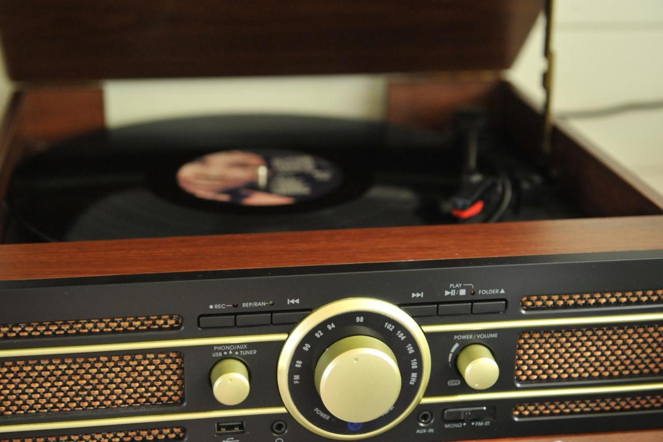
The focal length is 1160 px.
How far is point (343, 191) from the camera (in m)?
0.671
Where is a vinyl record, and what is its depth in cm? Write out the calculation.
Location: (230, 178)
Opposite edges: (11, 191), (449, 164)
Apparent size = √((449 − 11)² + (191 − 164)²) = 439 px
Physical size ≈ 26.0 cm
Distance = focal length × physical size ÷ apparent size = 1160 × 26.0 ÷ 439 = 68.7 cm
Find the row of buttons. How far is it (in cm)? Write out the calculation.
Location: (253, 319)
Opposite edges: (198, 322), (310, 313)
Apparent size = √((310 − 198)² + (322 − 313)²) = 112 px
Physical size ≈ 5.2 cm
Distance = focal length × physical size ÷ apparent size = 1160 × 5.2 ÷ 112 = 53.9 cm
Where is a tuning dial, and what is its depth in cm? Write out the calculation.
Location: (353, 368)
Opposite edges: (283, 399), (425, 337)
Apparent size = √((425 − 283)² + (399 − 337)²) = 155 px
Physical size ≈ 7.2 cm
Distance = focal length × physical size ÷ apparent size = 1160 × 7.2 ÷ 155 = 53.9 cm
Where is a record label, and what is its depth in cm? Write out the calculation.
Location: (258, 176)
Opposite edges: (176, 176), (342, 176)
Apparent size = 342 − 176 = 166 px
Physical size ≈ 9.8 cm
Distance = focal length × physical size ÷ apparent size = 1160 × 9.8 ÷ 166 = 68.5 cm
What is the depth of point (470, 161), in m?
0.712
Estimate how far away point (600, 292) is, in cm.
55.1
